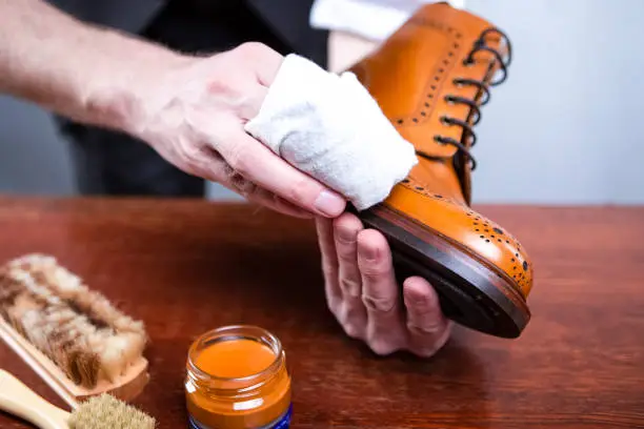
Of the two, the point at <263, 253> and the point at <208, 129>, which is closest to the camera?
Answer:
point at <208, 129>
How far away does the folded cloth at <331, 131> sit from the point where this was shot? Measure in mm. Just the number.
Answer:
668
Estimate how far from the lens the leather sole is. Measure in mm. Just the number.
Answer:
682
